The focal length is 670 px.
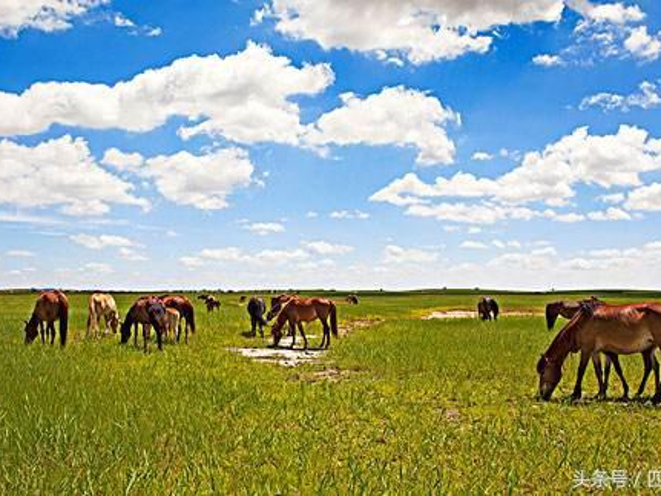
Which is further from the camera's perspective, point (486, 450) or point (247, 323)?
point (247, 323)

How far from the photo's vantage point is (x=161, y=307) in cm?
2249

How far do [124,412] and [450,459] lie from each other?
16.2 ft

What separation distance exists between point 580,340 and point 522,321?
2783 centimetres

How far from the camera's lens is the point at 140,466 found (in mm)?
7790

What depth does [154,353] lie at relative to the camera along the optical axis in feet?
66.1

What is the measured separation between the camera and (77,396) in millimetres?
11474

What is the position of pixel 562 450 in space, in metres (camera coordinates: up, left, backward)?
(-2.71, -3.10, -8.77)

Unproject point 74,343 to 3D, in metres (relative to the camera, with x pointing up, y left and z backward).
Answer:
(-3.20, 8.58, -22.91)

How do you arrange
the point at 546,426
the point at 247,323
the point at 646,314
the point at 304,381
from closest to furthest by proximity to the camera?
the point at 546,426 → the point at 646,314 → the point at 304,381 → the point at 247,323

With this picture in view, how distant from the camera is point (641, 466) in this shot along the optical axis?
322 inches

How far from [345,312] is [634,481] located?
152ft

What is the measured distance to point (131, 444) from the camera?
869cm

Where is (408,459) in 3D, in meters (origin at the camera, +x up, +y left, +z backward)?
(-2.70, -1.00, -8.47)

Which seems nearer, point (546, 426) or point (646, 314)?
point (546, 426)

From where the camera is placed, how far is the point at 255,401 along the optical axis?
12.2m

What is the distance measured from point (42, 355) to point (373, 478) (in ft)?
42.2

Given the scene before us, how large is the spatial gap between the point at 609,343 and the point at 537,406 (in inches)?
95.4

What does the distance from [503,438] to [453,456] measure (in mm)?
1219

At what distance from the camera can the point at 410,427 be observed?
1024 cm

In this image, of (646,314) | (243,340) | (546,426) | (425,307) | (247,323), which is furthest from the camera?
(425,307)

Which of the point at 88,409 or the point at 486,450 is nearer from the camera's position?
the point at 486,450

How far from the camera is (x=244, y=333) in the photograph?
103 feet
